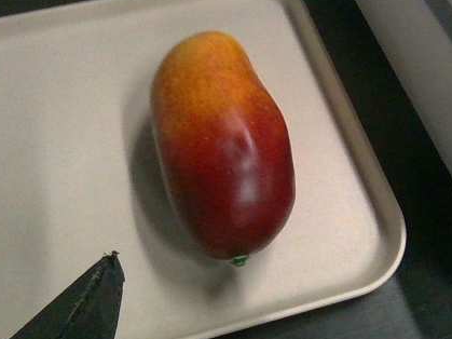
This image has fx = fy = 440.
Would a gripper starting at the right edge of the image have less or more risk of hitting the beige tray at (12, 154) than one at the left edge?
less

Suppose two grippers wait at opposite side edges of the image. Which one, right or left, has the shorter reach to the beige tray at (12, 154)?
left

